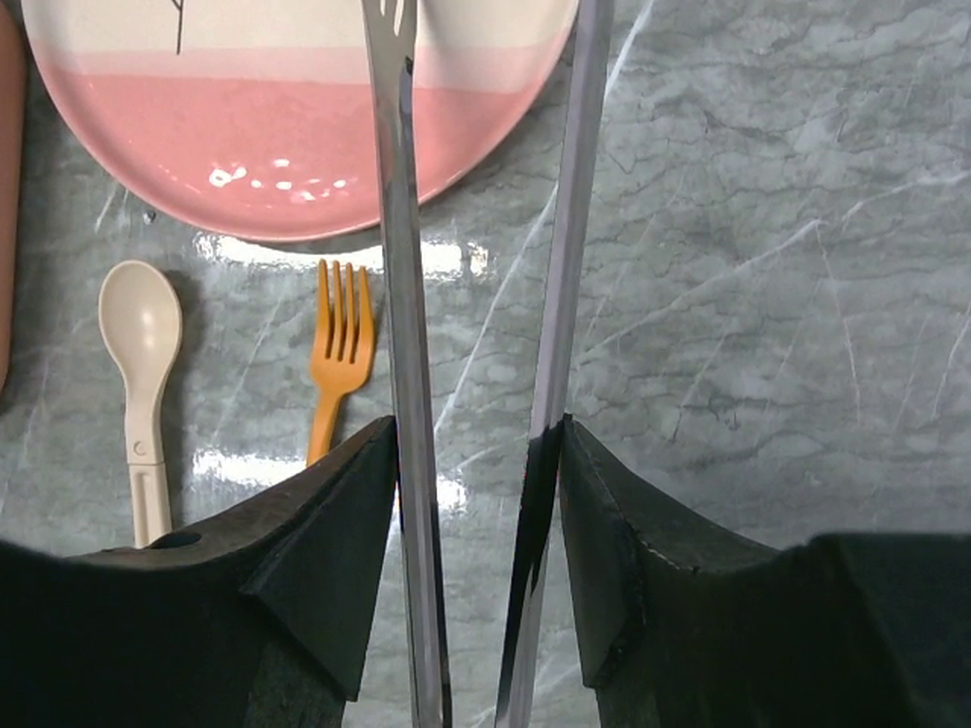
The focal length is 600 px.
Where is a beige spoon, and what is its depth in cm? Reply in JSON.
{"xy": [140, 314], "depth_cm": 22.2}
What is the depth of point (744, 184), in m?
0.202
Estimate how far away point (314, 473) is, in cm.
10.7
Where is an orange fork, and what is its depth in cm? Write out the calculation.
Pixel: (342, 357)
Edge pixels: (310, 363), (370, 369)
Size in the image = sqrt((370 - 310)^2 + (369 - 363)^2) = 60 px
Actual size: about 2.3 cm
Distance from the camera = focal length * actual size / size in the image = 600 * 2.3 / 60 = 23.0 cm
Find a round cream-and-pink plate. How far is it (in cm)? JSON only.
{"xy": [223, 109], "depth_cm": 21.8}
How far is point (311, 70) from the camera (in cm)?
21.3
